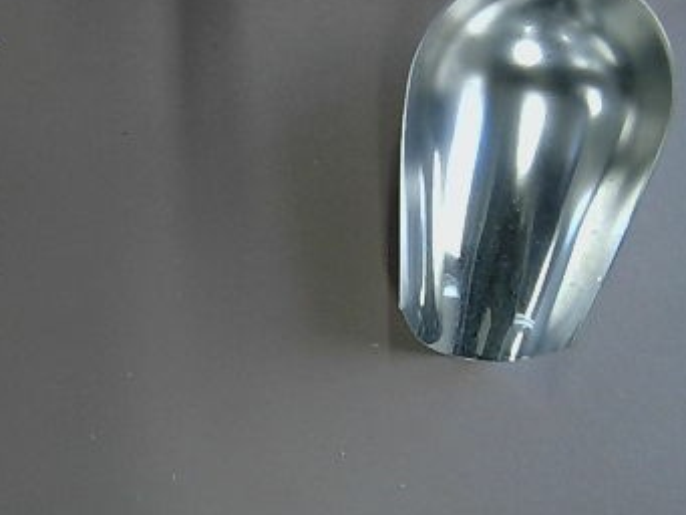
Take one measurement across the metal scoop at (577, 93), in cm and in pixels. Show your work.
Real span ~ 9.4 cm
Endpoints: (409, 85), (670, 98)
Span in pixels = sqrt((670 - 409)**2 + (98 - 85)**2) = 261 px
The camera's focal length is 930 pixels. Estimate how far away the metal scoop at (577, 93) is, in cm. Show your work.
Depth = focal length * real span / span in pixels = 930 * 9.4 / 261 = 33.5 cm
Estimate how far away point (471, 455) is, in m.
0.370
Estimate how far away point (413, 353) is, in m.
0.372
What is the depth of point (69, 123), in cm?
37.7
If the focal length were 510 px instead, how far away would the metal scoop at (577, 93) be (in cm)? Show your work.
Depth = focal length * real span / span in pixels = 510 * 9.4 / 261 = 18.4 cm
